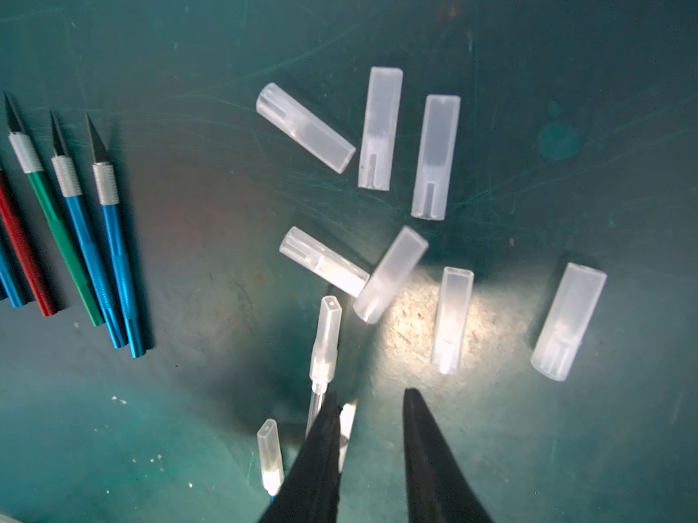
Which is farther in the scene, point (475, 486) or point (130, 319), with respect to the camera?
point (130, 319)

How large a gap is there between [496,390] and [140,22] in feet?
0.721

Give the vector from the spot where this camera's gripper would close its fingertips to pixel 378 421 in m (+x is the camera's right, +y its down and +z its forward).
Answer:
(0.010, 0.033, 0.061)

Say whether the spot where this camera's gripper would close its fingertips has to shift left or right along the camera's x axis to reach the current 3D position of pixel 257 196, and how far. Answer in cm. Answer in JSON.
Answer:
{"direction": "left", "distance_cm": 4.9}

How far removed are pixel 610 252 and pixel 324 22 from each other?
0.130 m

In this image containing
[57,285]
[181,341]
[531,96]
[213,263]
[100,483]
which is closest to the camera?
[531,96]

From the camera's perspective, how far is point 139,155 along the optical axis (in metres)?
0.155

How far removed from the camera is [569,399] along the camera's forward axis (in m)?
0.121

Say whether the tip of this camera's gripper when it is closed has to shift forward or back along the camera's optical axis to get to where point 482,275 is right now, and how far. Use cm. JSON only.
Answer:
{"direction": "forward", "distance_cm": 1.9}

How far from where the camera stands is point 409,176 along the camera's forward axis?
0.373ft

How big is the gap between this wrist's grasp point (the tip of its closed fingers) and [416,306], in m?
0.049

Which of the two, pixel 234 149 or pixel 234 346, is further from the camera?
pixel 234 346

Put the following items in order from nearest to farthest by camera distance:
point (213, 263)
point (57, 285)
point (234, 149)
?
point (234, 149)
point (213, 263)
point (57, 285)

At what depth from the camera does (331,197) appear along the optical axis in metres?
0.127

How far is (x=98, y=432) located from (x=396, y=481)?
0.812 feet

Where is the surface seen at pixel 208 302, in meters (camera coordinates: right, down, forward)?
(-0.079, 0.021, 0.172)

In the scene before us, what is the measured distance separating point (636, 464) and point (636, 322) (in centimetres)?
6.2

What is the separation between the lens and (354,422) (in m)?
0.164

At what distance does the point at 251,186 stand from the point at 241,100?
0.034 m

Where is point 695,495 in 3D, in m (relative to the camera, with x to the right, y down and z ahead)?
(0.141, 0.089, 0.116)

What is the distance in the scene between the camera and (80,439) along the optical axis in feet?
0.893

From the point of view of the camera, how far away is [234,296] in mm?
164

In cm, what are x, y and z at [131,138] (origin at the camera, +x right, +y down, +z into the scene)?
(-11.0, -5.9, 15.3)

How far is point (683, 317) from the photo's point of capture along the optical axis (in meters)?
0.098

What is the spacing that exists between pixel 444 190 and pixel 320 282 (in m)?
0.070

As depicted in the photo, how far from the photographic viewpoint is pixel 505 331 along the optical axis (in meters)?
0.121

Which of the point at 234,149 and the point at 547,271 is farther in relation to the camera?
the point at 234,149
